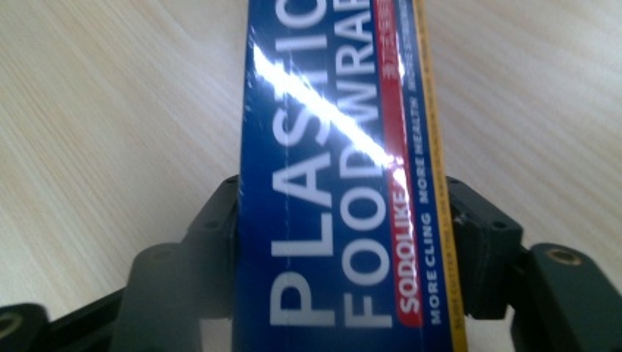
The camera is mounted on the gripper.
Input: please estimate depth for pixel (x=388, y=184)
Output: That's 63 mm.
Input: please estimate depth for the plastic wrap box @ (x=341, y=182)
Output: That's 64 mm.
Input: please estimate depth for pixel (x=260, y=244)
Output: That's 64 mm.
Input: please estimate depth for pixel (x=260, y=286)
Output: That's 61 mm.
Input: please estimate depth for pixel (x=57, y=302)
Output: That's 118 mm.
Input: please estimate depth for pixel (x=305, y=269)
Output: That's 61 mm.
